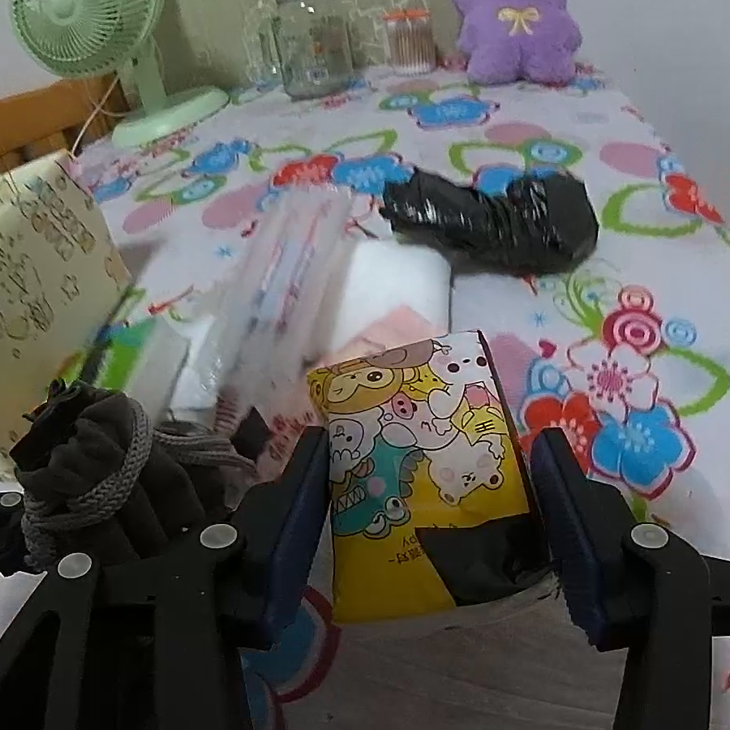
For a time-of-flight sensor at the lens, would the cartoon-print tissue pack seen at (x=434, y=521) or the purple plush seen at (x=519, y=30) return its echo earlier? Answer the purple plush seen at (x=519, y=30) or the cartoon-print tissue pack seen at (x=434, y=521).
the cartoon-print tissue pack
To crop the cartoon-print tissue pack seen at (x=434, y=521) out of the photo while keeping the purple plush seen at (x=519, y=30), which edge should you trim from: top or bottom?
bottom
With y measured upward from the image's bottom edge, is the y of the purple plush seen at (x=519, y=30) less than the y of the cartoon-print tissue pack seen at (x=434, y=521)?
no
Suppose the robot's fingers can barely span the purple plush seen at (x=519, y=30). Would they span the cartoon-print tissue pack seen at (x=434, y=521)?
yes
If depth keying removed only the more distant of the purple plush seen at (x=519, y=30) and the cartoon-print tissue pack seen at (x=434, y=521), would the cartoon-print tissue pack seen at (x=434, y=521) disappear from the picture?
no
